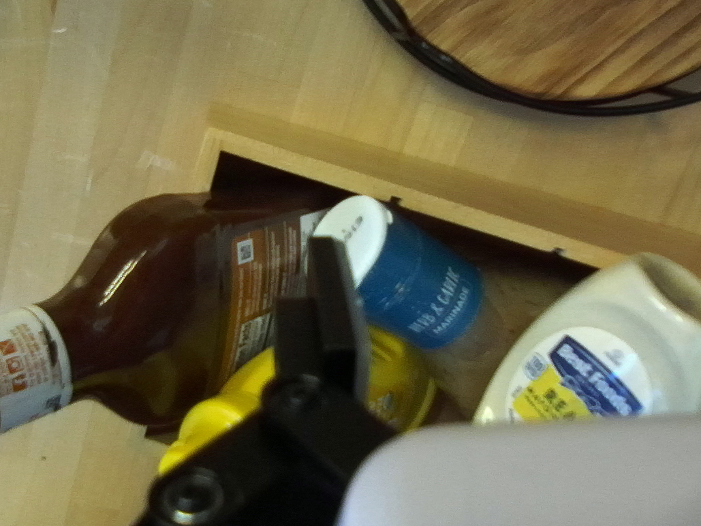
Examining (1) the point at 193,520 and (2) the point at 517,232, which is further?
(2) the point at 517,232

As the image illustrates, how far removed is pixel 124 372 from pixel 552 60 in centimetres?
22.1

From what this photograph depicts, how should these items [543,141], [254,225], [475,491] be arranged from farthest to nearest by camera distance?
[543,141] → [254,225] → [475,491]

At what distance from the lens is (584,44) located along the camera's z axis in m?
0.320

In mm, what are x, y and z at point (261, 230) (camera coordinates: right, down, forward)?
(-33, -12, 260)

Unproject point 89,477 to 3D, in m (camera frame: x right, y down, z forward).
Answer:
(-0.143, 0.118, 0.380)

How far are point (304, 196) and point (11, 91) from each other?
0.143 meters

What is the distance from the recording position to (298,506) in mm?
114

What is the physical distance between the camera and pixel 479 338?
28.9 centimetres

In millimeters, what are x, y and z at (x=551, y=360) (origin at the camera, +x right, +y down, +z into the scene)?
(70, 34, 265)

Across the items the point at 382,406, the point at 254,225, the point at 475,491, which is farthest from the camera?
the point at 382,406

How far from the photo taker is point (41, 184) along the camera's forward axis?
12.59 inches

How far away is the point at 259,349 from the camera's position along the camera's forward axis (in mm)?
282

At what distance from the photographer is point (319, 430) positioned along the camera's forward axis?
10.7 centimetres

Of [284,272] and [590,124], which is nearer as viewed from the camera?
[284,272]

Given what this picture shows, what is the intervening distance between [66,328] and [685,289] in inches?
7.89

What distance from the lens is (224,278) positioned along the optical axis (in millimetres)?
248

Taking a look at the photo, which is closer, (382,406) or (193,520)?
(193,520)

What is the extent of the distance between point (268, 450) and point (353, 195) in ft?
0.643

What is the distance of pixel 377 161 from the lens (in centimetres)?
32.1

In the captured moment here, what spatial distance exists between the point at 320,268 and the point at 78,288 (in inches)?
4.03

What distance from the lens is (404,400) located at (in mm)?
311

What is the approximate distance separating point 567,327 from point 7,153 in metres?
0.248
